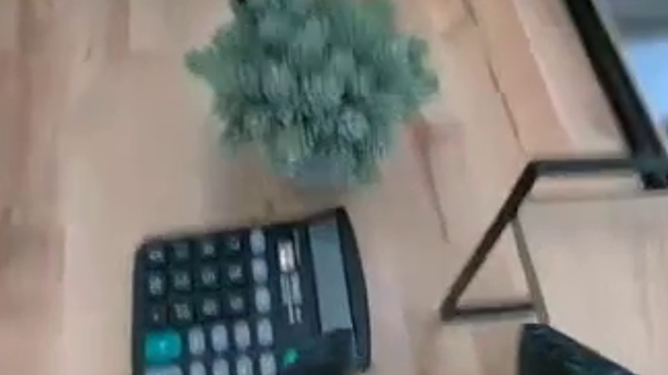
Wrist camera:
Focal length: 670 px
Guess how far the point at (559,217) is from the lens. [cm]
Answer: 34 centimetres
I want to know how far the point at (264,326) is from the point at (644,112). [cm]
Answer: 39 centimetres
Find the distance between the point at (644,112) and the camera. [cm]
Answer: 58 centimetres
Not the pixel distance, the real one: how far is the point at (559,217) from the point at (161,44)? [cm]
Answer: 37 centimetres
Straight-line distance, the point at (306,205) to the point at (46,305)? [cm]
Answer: 19 centimetres
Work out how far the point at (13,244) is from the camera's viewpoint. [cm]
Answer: 46 centimetres
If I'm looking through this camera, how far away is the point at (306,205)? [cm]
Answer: 50 centimetres
